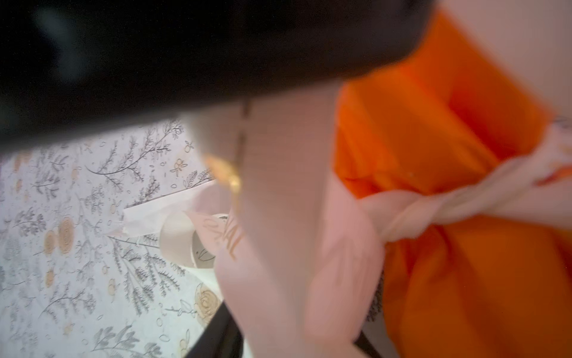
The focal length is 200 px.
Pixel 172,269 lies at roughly 15.5 centimetres from the camera.
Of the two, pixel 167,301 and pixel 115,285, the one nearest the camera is pixel 167,301.
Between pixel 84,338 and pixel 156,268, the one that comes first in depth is pixel 156,268.
